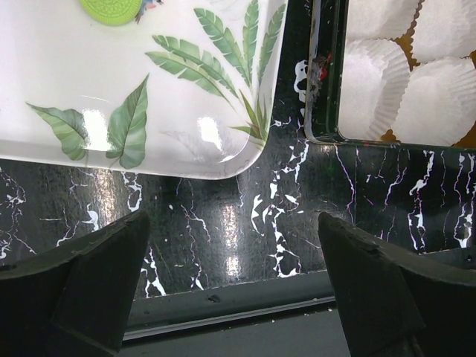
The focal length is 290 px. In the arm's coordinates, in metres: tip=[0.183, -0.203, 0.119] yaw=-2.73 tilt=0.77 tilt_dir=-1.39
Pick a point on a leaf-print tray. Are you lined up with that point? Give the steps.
Leaf-print tray: pixel (166, 93)
Going straight down, the gripper lands at: (209, 188)
Gap right in the image: about -0.035 m
Gap up in the image: about 0.079 m
Image right, in the arm's axes = (cos(yaw), sin(yaw)) = (cos(-2.73), sin(-2.73)) = (-0.916, -0.400)
Image up, in the arm's axes = (-sin(yaw), cos(yaw)) = (0.400, -0.916)
Move = gap right * image right + gap up * image up = -0.035 * (-0.916, -0.400) + 0.079 * (0.400, -0.916) = (0.064, -0.058) m
New position = tip + move = (0.183, -0.203) + (0.064, -0.058) = (0.247, -0.261) m
Distance to move = sqrt(0.064^2 + (-0.058)^2) = 0.086 m
Lined up (within 0.02 m)? 0.086 >= 0.02, so no
